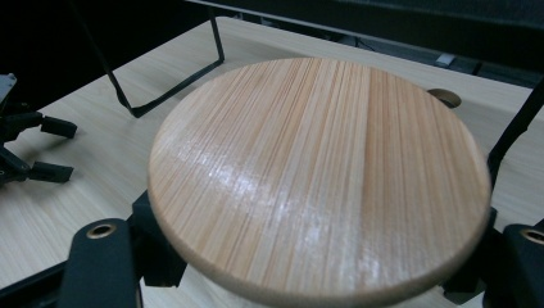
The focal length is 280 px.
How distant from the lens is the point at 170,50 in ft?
1.925

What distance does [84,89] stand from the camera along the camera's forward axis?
51.2 centimetres

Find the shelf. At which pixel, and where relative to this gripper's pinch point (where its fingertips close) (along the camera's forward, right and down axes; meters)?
(218,44), offset (0.400, -0.106, -0.208)

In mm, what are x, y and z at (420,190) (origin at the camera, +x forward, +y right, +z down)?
(67, 36, 9)

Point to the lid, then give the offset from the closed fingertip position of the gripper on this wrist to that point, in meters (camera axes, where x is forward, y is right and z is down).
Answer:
(321,173), offset (-0.042, 0.004, -0.001)

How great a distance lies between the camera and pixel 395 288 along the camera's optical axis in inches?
2.07

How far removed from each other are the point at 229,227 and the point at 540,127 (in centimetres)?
46.2

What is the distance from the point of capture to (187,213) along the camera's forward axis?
0.210 ft

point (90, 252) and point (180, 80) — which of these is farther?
point (180, 80)

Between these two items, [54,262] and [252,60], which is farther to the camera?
[252,60]

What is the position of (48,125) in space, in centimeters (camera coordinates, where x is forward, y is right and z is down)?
(39.2, -31.7, -4.1)

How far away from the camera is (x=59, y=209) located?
1.080 feet

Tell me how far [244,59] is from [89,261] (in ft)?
1.691

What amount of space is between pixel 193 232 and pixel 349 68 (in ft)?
0.264

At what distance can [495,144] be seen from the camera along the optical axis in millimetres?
323

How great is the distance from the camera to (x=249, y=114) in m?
0.087

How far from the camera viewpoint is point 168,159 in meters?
0.075

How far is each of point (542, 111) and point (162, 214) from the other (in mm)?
504

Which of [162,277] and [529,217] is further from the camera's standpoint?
[529,217]
